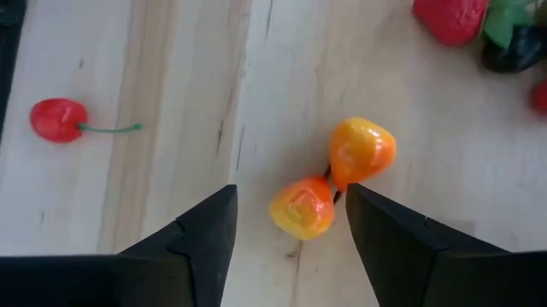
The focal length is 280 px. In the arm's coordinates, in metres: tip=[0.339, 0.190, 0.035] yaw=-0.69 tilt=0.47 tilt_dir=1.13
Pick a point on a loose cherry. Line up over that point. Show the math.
Loose cherry: pixel (58, 119)
Spot straight below the gripper: (300, 197)
Offset right in the image ≈ -0.127 m
Offset up in the image ≈ 0.039 m
Image right, in the arm's axes = (cos(yaw), sin(yaw)) = (cos(-0.69), sin(-0.69)) = (0.771, -0.637)
Image up, in the arm's axes = (-sin(yaw), cos(yaw)) = (0.637, 0.771)
Move = offset right * image right + offset up * image up = -0.127 * (0.771, -0.637) + 0.039 * (0.637, 0.771) = (-0.073, 0.111) m
Goal = tip + move = (0.339, 0.190) + (-0.073, 0.111) = (0.266, 0.301) m
Distance to move = sqrt((-0.073)^2 + 0.111^2) = 0.133 m
Lined up before moving (within 0.02 m)? 0.133 >= 0.02, so no
